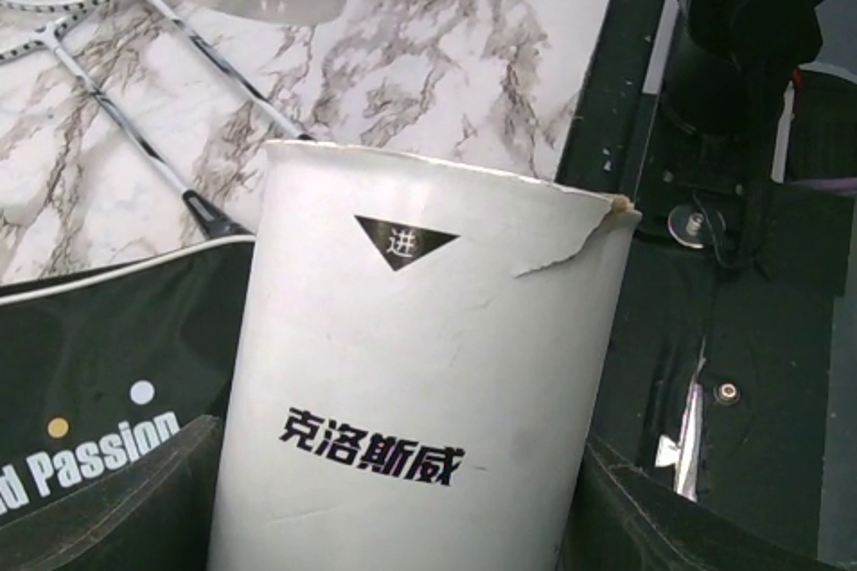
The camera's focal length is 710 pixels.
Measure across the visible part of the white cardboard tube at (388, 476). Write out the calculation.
Real size: about 5.5 cm
Edges: (224, 452), (568, 504)
Size in pixels = sqrt((568 - 224)^2 + (504 - 452)^2) = 348 px
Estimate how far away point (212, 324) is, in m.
0.326
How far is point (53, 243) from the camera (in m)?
0.425
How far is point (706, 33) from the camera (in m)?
0.320
